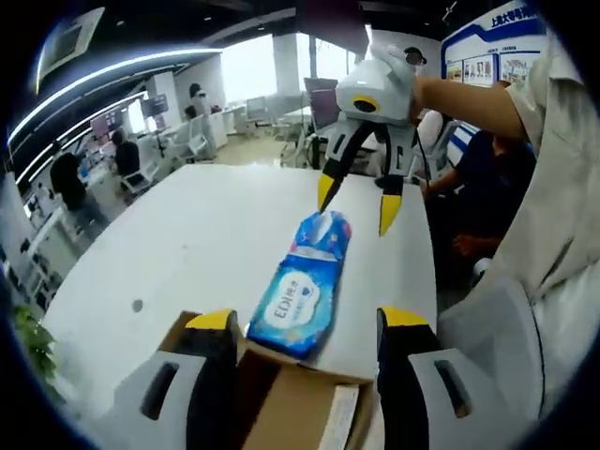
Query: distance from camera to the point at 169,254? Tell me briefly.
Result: In this image, the depth of the point at 169,254 is roughly 0.430 m.
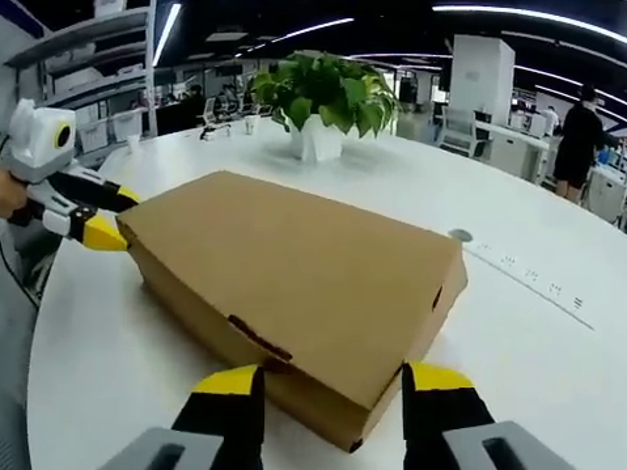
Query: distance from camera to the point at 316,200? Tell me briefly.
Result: In this image, the depth of the point at 316,200 is roughly 0.234 m.
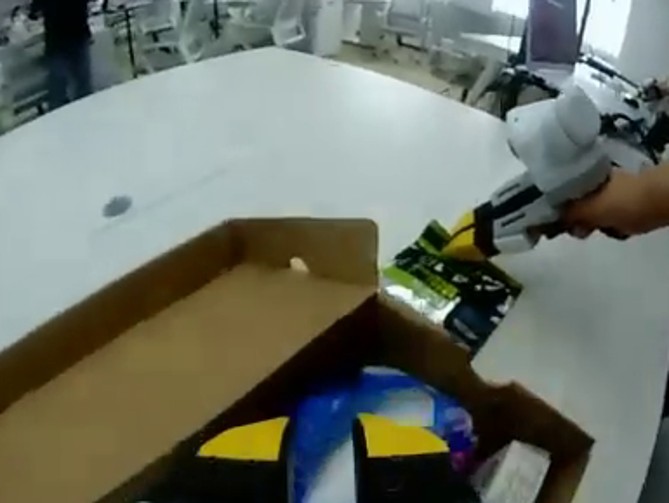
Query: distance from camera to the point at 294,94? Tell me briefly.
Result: In this image, the depth of the point at 294,94 is roughly 0.676 m.
